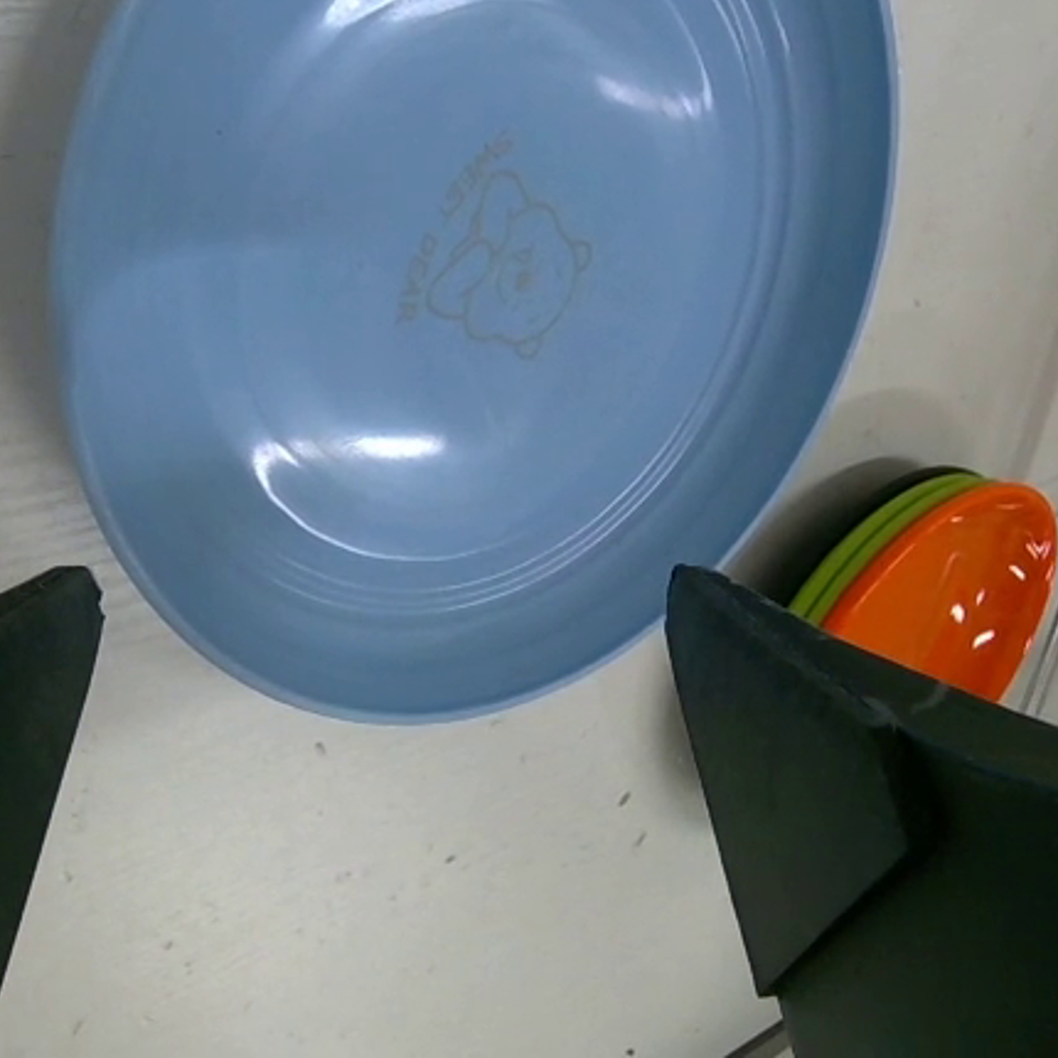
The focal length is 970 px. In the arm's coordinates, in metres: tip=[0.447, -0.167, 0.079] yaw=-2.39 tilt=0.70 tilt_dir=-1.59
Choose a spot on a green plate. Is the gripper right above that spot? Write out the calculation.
Green plate: at (840, 567)
Spot straight below the gripper: (236, 461)
Offset right in the image ≈ 0.176 m
Offset up in the image ≈ -0.063 m
Image right, in the arm's axes = (cos(yaw), sin(yaw)) = (cos(-2.39), sin(-2.39)) = (-0.731, -0.683)
Image up, in the arm's axes = (-sin(yaw), cos(yaw)) = (0.683, -0.731)
Move = offset right · image right + offset up · image up = 0.176 · (-0.731, -0.683) + (-0.063) · (0.683, -0.731) = (-0.172, -0.074) m
Target = tip + move = (0.447, -0.167) + (-0.172, -0.074) = (0.275, -0.241) m
Distance to move = √((-0.172)² + (-0.074)²) = 0.187 m
Lined up (within 0.02 m)? 0.187 ≥ 0.02, so no
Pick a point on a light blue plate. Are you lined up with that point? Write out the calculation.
Light blue plate: at (473, 190)
Spot straight below the gripper: (236, 461)
Offset right in the image ≈ 0.056 m
Offset up in the image ≈ 0.050 m
Image right, in the arm's axes = (cos(yaw), sin(yaw)) = (cos(-2.39), sin(-2.39)) = (-0.731, -0.683)
Image up, in the arm's axes = (-sin(yaw), cos(yaw)) = (0.683, -0.731)
Move = offset right · image right + offset up · image up = 0.056 · (-0.731, -0.683) + 0.050 · (0.683, -0.731) = (-0.007, -0.075) m
Target = tip + move = (0.447, -0.167) + (-0.007, -0.075) = (0.440, -0.242) m
Distance to move = √((-0.007)² + (-0.075)²) = 0.075 m
Lined up (within 0.02 m)? 0.075 ≥ 0.02, so no
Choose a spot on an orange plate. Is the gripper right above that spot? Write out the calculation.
Orange plate: at (950, 601)
Spot straight below the gripper: (236, 461)
Offset right in the image ≈ 0.263 m
Offset up in the image ≈ -0.107 m
Image right, in the arm's axes = (cos(yaw), sin(yaw)) = (cos(-2.39), sin(-2.39)) = (-0.731, -0.683)
Image up, in the arm's axes = (-sin(yaw), cos(yaw)) = (0.683, -0.731)
Move = offset right · image right + offset up · image up = 0.263 · (-0.731, -0.683) + (-0.107) · (0.683, -0.731) = (-0.265, -0.101) m
Target = tip + move = (0.447, -0.167) + (-0.265, -0.101) = (0.182, -0.268) m
Distance to move = √((-0.265)² + (-0.101)²) = 0.284 m
Lined up (within 0.02 m)? 0.284 ≥ 0.02, so no
